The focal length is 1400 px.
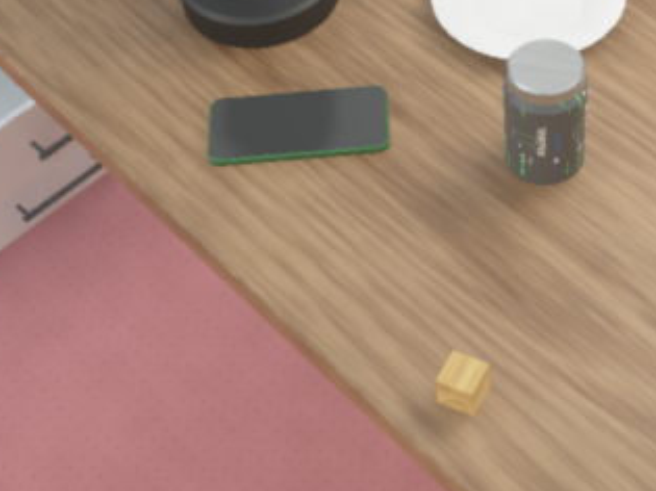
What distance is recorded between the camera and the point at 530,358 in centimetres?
97.4

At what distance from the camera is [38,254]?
2.219 meters

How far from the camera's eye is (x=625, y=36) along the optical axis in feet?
3.807

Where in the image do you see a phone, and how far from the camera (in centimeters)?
(298,125), 112.5 centimeters

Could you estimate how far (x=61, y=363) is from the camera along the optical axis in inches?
82.13

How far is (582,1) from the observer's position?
46.71 inches

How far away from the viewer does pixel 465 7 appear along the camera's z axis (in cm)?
119.1
